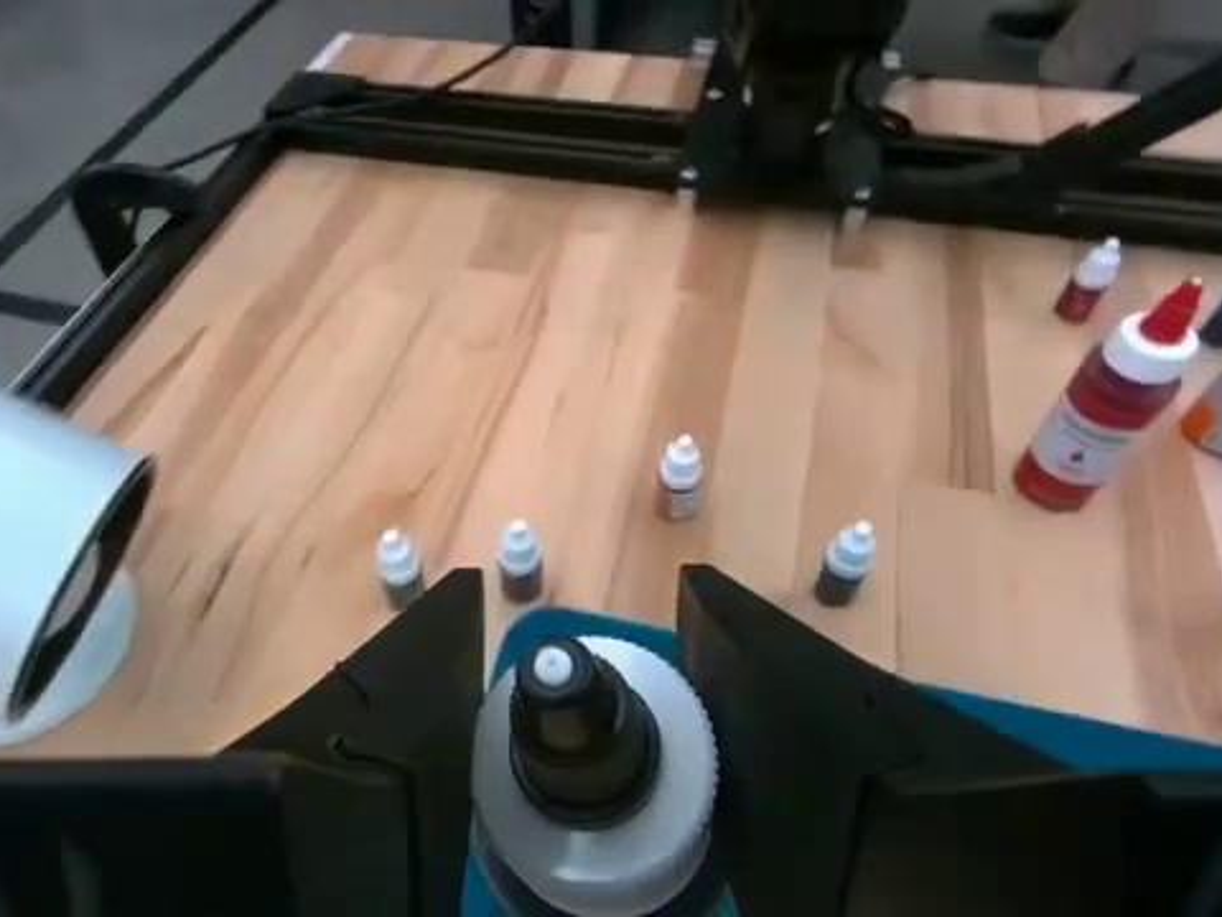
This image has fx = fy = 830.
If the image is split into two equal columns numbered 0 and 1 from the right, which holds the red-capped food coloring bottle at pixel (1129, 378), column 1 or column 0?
column 0
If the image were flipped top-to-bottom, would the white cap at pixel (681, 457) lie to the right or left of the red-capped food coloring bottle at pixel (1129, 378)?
left
